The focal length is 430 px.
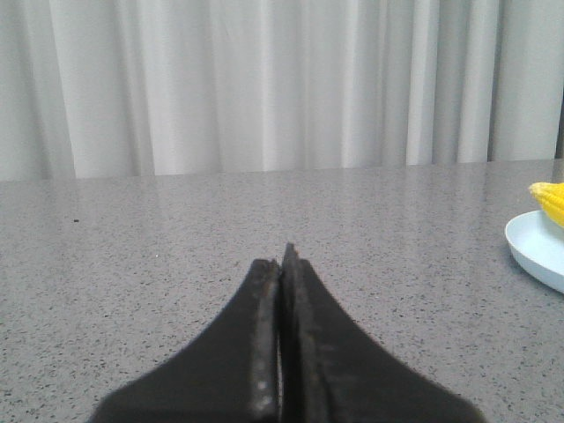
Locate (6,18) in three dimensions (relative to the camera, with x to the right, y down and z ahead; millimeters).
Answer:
(-420, -264, 661)

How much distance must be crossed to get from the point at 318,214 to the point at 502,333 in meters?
0.26

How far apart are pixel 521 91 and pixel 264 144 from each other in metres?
0.42

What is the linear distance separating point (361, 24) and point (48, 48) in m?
0.48

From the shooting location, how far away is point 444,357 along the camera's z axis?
0.847ft

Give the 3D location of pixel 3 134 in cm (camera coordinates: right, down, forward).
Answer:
(-45.1, -9.3, 70.3)

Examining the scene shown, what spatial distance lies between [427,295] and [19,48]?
0.70m

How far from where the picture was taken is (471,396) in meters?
0.23

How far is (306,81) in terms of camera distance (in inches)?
27.61

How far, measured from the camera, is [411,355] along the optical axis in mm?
261

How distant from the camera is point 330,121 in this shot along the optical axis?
714 mm

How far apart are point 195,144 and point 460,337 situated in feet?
1.77

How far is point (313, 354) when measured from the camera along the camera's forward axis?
0.07 meters

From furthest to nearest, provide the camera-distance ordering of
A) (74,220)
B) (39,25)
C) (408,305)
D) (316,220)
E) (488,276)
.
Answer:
(39,25) > (74,220) > (316,220) > (488,276) > (408,305)

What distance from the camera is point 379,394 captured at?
0.193ft

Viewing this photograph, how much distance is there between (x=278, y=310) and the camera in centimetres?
9.9

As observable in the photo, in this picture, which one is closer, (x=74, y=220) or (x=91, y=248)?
(x=91, y=248)

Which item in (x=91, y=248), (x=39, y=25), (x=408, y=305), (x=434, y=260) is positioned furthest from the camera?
(x=39, y=25)

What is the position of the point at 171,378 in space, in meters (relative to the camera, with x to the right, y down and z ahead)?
(-0.016, 0.026, 0.061)

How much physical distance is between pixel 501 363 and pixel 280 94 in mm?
525

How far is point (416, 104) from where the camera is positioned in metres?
0.70

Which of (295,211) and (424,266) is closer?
(424,266)

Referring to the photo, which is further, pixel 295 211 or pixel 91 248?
pixel 295 211
